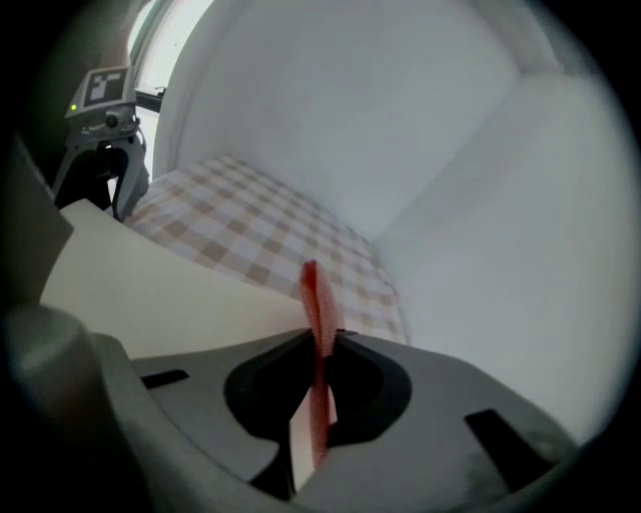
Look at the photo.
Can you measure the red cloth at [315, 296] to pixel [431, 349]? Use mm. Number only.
345
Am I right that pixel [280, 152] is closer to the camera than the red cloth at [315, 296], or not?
nope
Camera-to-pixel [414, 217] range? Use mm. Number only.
474
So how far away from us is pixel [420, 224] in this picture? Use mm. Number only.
439
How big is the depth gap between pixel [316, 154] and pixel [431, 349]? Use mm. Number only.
183
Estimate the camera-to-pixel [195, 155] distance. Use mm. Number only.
416
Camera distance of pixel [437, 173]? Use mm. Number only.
437
